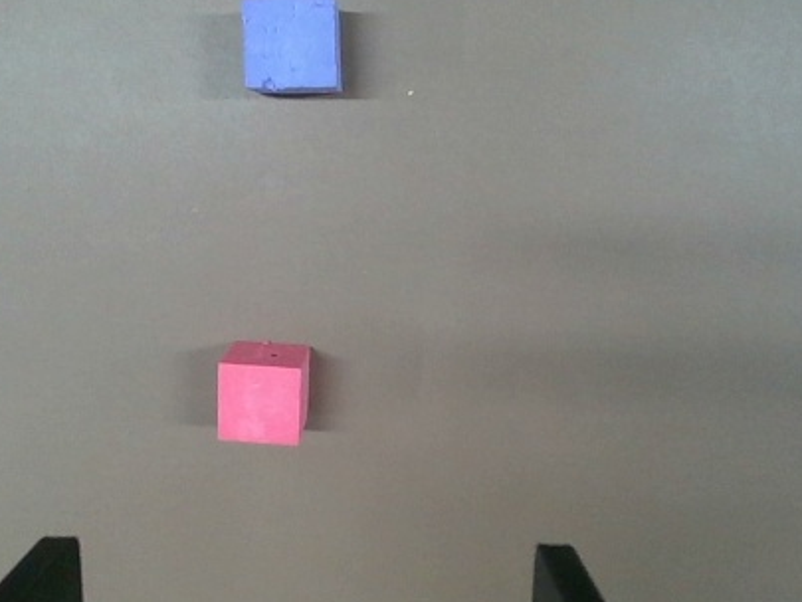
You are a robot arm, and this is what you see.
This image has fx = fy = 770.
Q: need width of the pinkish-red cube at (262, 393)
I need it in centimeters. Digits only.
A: 7
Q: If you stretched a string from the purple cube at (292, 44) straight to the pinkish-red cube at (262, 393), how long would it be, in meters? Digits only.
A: 0.24
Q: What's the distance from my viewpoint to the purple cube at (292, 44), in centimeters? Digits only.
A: 50
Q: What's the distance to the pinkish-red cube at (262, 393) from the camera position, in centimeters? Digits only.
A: 55
